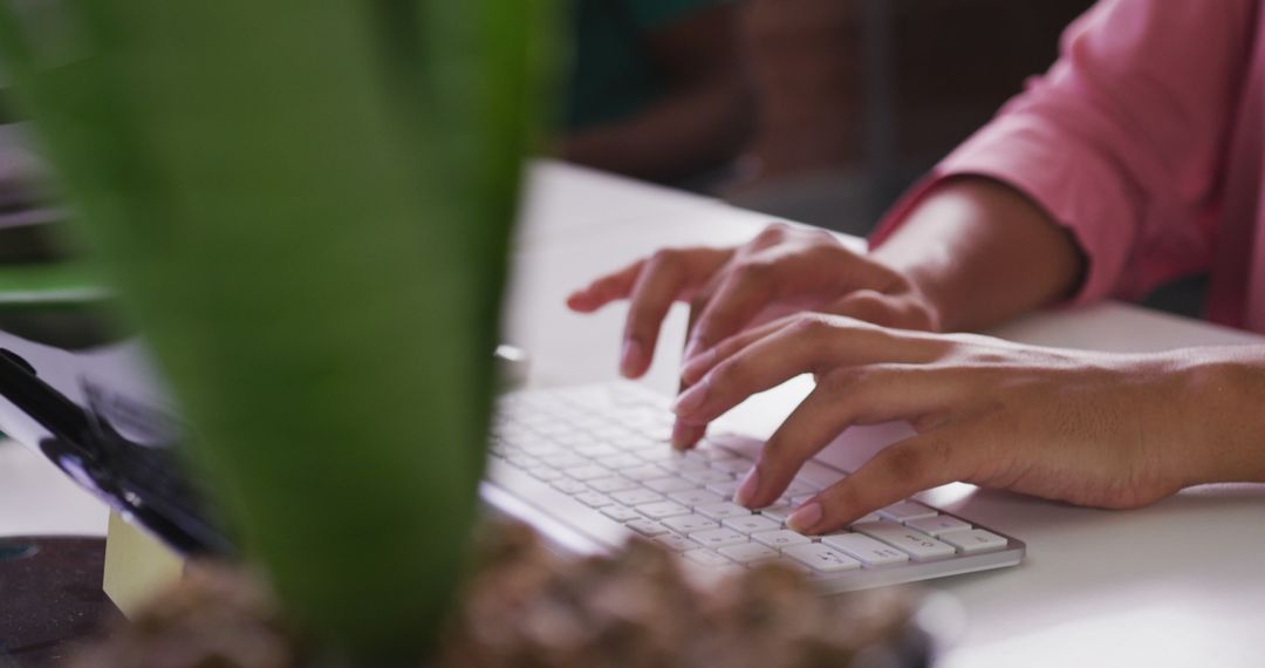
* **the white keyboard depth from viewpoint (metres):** 0.77
